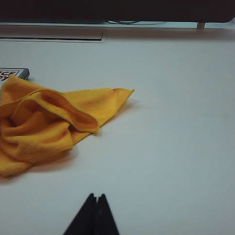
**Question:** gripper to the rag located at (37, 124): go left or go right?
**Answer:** left

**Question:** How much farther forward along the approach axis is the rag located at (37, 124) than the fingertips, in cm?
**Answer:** 17.3

